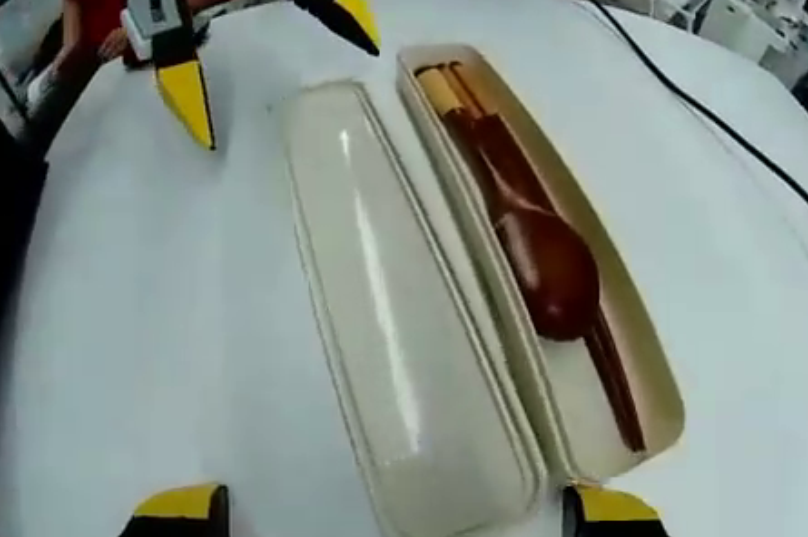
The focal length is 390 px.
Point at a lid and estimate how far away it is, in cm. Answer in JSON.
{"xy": [449, 468], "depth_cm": 12.2}
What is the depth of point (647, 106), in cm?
21.0
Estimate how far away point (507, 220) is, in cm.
14.4
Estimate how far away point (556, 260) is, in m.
0.129
